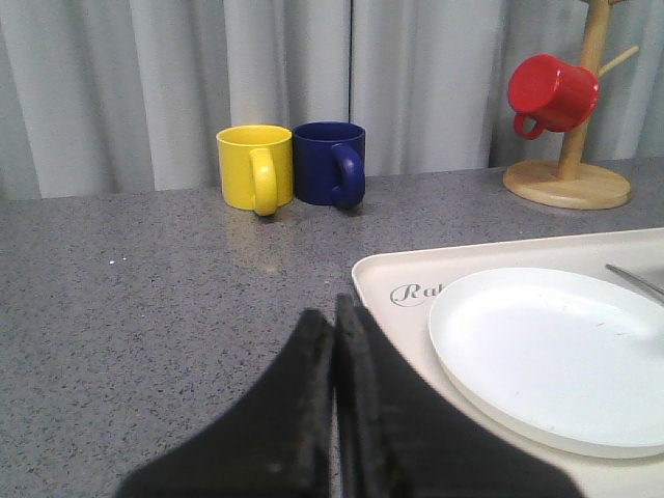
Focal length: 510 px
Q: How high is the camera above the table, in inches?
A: approximately 9.6 in
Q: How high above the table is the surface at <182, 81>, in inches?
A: approximately 5.3 in
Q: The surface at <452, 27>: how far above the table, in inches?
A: approximately 7.5 in
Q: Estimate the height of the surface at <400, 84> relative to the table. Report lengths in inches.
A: approximately 4.8 in
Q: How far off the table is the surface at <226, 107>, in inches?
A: approximately 3.9 in
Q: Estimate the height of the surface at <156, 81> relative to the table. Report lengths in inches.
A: approximately 5.4 in
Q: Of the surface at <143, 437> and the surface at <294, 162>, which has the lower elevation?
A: the surface at <143, 437>
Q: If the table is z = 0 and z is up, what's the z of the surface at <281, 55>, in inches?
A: approximately 6.3 in
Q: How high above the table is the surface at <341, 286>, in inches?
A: approximately 0.0 in
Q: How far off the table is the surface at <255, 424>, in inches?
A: approximately 7.5 in
